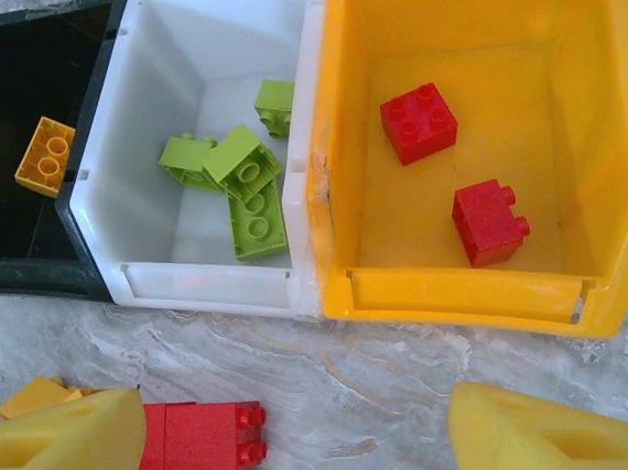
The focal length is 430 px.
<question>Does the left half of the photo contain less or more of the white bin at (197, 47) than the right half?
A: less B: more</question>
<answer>B</answer>
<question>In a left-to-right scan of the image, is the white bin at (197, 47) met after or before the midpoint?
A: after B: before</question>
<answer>B</answer>
